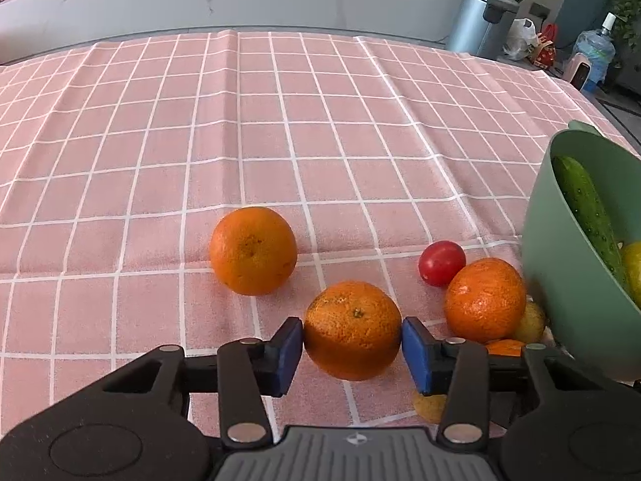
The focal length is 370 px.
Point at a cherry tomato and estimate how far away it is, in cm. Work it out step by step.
Position in the image: (442, 263)
Opposite edges: (424, 281), (457, 244)
Size in the image = √((457 − 424)² + (281 − 244)²) = 50 px
True size ≈ 2.9 cm
Depth = focal length × true size / size in the image = 370 × 2.9 / 50 = 21.5 cm
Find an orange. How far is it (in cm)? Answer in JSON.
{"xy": [352, 337], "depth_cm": 13.6}
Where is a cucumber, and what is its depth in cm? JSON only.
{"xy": [584, 210], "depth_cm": 21.4}
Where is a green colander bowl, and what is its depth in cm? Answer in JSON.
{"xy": [601, 333], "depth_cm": 15.6}
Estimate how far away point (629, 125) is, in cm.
179.7
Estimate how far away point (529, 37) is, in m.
1.711
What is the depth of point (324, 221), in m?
0.229
